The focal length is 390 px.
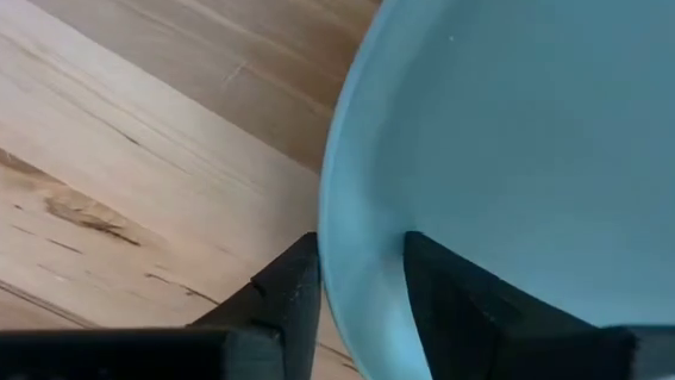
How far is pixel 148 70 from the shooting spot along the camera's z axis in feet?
0.33

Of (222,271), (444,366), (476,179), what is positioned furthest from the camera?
(222,271)

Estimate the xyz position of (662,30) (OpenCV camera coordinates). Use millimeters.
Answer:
(72, -36, 86)

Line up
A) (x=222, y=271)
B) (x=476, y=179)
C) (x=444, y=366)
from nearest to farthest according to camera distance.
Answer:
(x=444, y=366) → (x=476, y=179) → (x=222, y=271)

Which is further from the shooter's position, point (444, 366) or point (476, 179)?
point (476, 179)

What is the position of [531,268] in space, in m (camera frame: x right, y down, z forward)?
(0.055, 0.022, 0.110)

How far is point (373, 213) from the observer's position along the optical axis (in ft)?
0.33

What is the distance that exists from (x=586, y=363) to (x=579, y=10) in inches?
3.01

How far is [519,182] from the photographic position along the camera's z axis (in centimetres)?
10.1

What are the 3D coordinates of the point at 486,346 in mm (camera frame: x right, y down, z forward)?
(24, 25, 63)

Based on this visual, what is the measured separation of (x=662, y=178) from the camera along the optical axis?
99 millimetres

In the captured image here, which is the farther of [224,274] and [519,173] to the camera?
[224,274]

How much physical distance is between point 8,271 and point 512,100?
0.547ft

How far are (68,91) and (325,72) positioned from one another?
0.07m

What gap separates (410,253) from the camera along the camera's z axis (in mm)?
99

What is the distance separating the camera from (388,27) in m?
0.08

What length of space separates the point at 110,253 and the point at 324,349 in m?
0.08

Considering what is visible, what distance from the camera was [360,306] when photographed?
0.349 ft

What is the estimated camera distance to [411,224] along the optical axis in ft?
0.35

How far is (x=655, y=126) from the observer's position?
3.70 inches

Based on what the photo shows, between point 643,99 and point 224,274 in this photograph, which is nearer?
point 643,99

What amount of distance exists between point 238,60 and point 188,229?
2.12 inches

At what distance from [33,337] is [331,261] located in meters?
0.07
